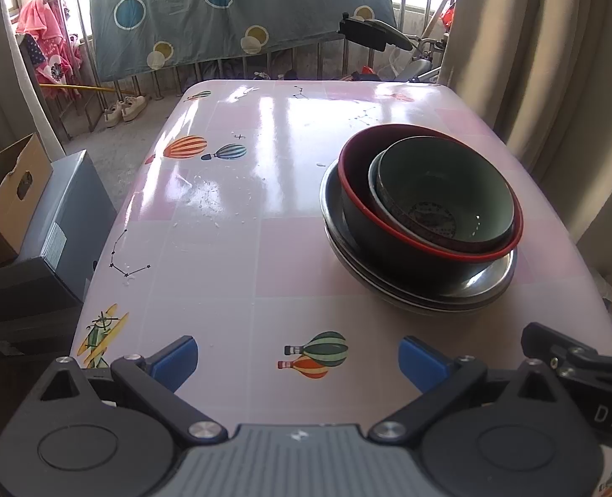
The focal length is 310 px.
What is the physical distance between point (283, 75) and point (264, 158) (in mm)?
1494

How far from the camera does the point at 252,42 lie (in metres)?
1.502

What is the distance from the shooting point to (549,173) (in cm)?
80.2

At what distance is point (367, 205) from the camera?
0.792ft

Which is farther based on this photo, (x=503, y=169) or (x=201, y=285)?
(x=503, y=169)

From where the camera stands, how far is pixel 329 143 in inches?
17.49

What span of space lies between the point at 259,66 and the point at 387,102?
1.446 m

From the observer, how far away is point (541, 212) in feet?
1.211

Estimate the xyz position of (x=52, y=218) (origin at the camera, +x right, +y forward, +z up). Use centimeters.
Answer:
(-48.6, 45.6, 6.5)

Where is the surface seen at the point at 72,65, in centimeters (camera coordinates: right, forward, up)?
(-161.6, 145.3, 133.3)

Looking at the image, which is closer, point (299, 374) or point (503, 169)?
point (299, 374)

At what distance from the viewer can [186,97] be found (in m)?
0.572

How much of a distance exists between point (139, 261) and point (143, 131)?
1530 millimetres

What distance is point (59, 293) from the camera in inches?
18.66

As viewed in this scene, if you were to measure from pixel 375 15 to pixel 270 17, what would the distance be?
22.80 inches

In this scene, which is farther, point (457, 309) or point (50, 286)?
point (50, 286)

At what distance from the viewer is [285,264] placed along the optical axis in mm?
306

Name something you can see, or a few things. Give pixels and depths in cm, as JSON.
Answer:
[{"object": "desk", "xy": [220, 273], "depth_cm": 29.7}]
